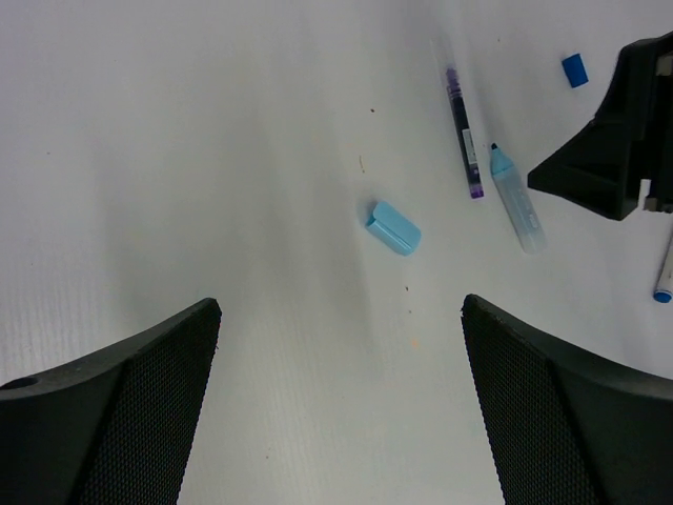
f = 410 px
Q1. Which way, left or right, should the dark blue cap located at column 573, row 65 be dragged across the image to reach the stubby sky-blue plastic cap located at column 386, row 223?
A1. Left.

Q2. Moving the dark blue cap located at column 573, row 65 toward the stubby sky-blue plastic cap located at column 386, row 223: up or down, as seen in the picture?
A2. Down.

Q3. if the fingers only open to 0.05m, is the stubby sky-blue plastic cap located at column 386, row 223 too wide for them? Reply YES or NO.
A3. NO.

